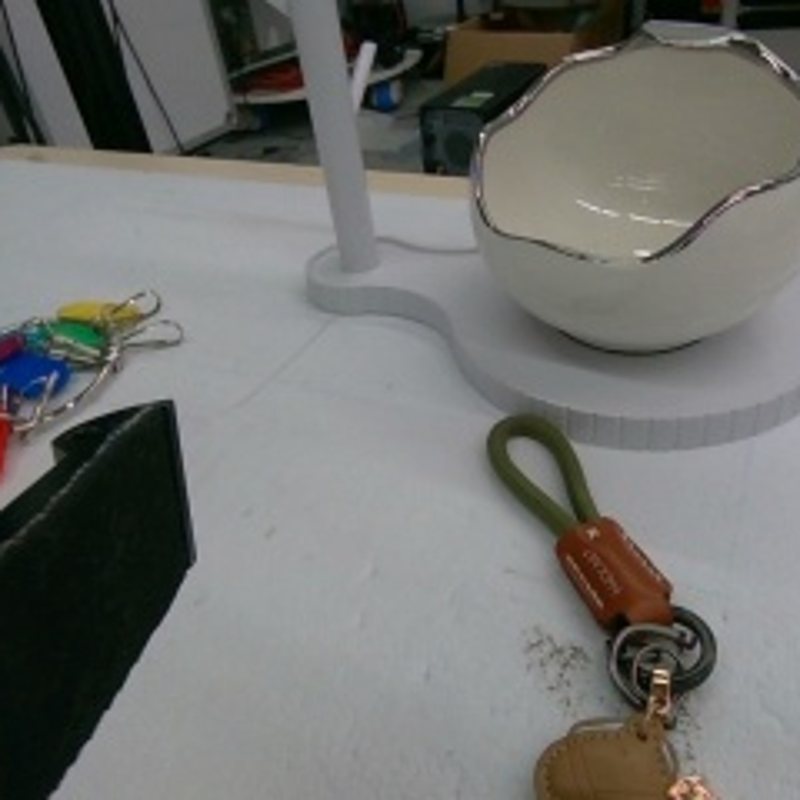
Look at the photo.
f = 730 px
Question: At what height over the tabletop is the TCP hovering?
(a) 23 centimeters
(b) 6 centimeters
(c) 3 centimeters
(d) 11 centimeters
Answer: d

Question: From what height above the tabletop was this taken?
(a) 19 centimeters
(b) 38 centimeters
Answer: a

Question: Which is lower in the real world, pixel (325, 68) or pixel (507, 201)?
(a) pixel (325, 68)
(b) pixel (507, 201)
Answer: b

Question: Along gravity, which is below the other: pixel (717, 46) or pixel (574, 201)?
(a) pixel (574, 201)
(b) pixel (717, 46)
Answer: a

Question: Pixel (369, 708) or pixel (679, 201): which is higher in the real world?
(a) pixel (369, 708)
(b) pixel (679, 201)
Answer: b

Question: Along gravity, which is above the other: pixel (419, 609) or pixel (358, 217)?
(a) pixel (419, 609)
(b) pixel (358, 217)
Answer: b

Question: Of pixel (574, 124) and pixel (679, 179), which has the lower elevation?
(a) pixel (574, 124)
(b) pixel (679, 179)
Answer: b

